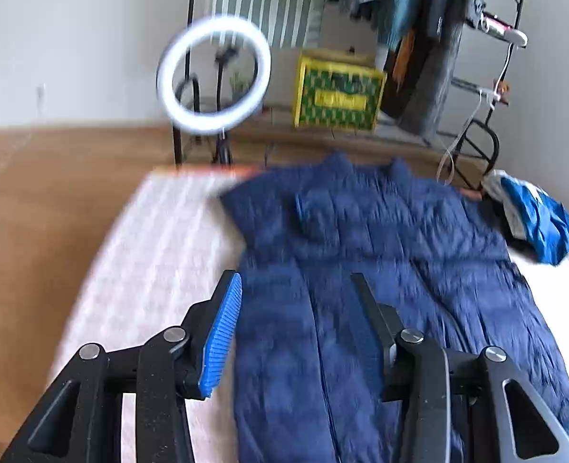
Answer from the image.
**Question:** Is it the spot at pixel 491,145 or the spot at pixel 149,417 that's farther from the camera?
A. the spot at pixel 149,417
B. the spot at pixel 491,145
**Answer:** B

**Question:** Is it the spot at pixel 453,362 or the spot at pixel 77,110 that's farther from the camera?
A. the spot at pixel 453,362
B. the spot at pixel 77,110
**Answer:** B

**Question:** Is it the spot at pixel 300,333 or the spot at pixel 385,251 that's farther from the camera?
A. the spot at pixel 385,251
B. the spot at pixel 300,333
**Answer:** A

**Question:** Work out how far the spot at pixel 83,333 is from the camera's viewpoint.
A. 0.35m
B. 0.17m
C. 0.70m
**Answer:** A

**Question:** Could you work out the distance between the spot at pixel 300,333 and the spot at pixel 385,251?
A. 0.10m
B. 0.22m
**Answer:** B

